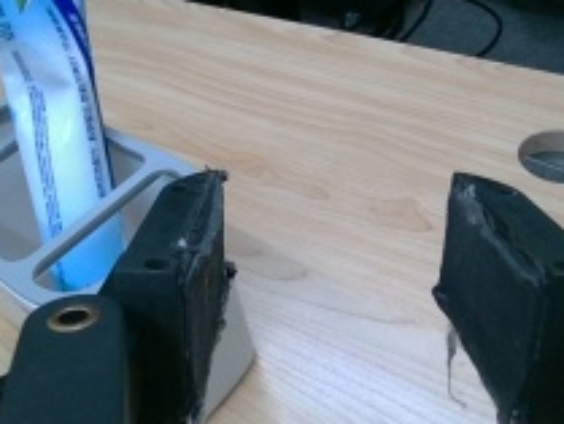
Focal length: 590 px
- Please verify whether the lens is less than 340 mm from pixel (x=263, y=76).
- No.
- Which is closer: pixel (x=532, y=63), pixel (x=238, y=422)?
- Pixel (x=238, y=422).
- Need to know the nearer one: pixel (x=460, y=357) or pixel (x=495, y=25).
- Pixel (x=460, y=357).
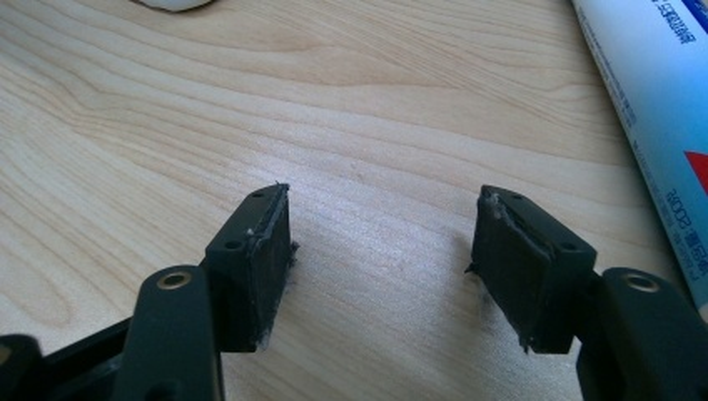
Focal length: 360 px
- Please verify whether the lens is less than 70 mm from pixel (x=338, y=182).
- No.
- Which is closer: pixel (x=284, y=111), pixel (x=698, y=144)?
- Pixel (x=698, y=144).
